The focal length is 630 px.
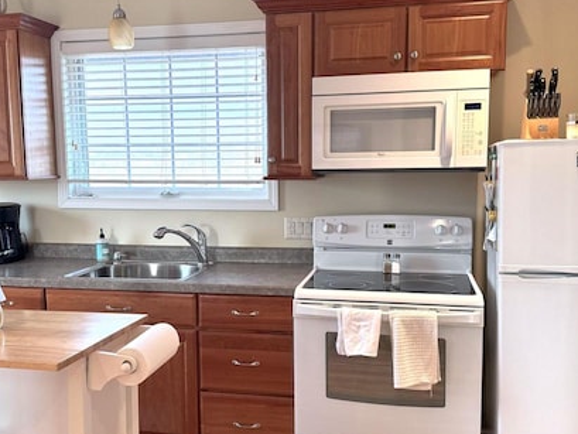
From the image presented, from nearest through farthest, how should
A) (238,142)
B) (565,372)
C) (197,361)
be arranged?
(565,372), (197,361), (238,142)

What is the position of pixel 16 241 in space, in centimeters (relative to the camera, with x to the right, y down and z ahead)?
(-152, 13, 342)

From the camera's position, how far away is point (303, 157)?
2.91m

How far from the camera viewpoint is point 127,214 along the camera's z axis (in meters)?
3.45

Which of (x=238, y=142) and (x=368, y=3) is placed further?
(x=238, y=142)

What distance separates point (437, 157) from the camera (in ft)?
9.06

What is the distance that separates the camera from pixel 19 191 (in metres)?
3.56

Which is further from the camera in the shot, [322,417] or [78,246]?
[78,246]

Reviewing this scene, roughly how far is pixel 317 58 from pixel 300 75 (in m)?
0.11

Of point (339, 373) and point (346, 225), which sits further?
point (346, 225)

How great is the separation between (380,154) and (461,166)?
346mm

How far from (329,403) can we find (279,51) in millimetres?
1582

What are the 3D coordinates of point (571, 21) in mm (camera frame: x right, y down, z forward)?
(1299, -897, 2974)

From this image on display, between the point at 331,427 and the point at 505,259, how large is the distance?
980 millimetres

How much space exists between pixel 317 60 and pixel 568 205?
123 cm

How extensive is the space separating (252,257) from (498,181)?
136 cm

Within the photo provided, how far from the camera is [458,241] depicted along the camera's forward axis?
118 inches

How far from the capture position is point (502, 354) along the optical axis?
95.9 inches

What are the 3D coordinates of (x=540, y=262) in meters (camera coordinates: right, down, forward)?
(0.94, 0.17, 2.38)

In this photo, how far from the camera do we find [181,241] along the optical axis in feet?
11.1

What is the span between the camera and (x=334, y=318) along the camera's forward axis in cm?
254

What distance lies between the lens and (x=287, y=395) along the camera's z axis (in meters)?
2.74

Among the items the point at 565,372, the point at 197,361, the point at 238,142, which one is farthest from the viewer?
the point at 238,142
